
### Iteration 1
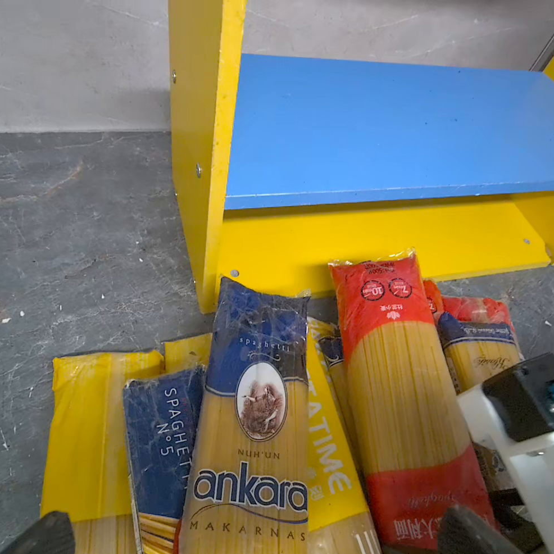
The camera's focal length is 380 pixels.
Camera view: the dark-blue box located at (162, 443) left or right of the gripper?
left


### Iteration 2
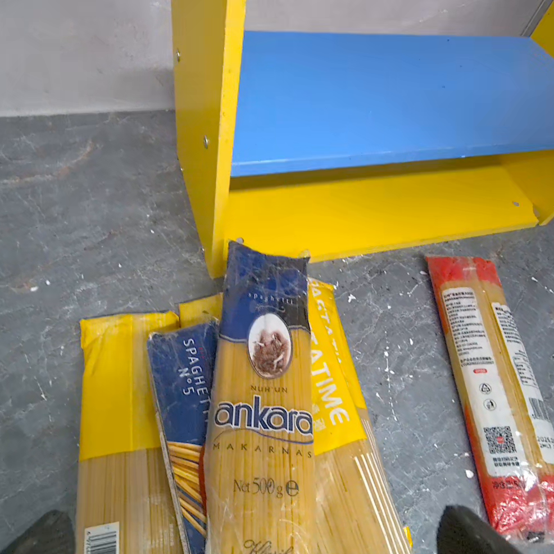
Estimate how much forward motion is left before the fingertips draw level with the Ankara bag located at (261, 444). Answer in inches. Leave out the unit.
5.5

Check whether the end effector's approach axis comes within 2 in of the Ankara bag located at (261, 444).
no

